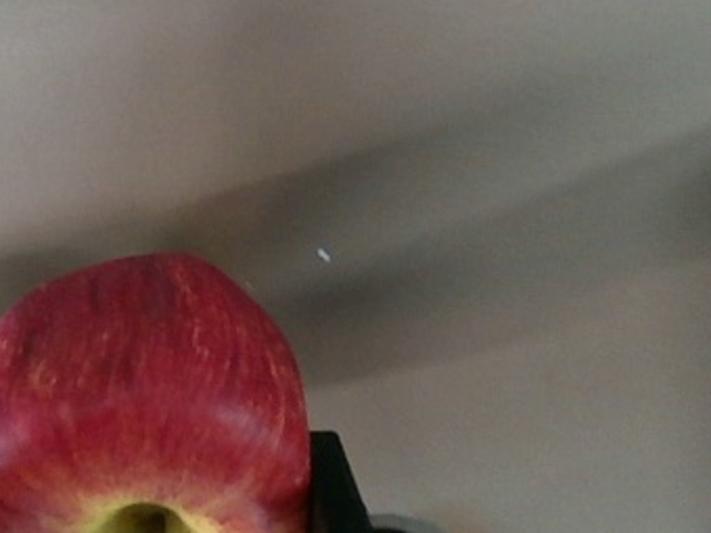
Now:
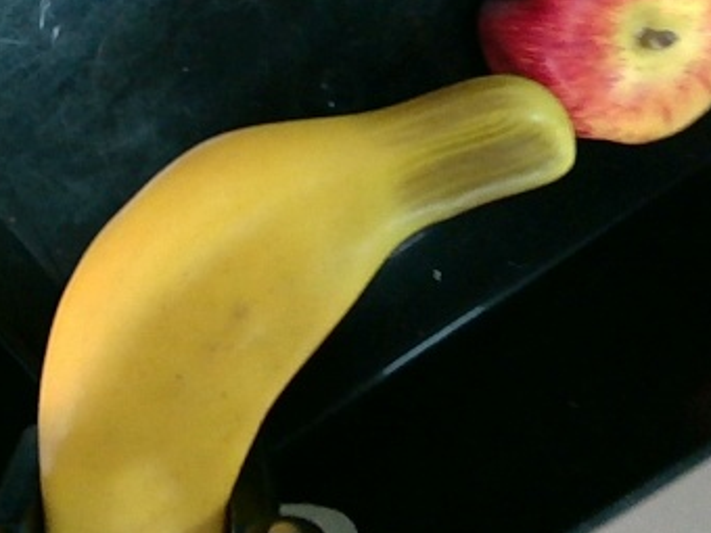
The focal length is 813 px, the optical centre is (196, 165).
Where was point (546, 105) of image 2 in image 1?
moved
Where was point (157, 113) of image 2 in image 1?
out of view
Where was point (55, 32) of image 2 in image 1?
out of view
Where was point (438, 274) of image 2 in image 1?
out of view
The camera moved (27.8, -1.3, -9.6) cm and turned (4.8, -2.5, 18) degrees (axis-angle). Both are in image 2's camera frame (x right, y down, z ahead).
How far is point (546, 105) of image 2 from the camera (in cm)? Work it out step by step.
In image 1: it moved, so can't triangulate
Estimated depth ≈ 13.4 cm
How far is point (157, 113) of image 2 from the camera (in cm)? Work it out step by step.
In image 1: out of view, so can't triangulate
Estimated depth ≈ 28.1 cm
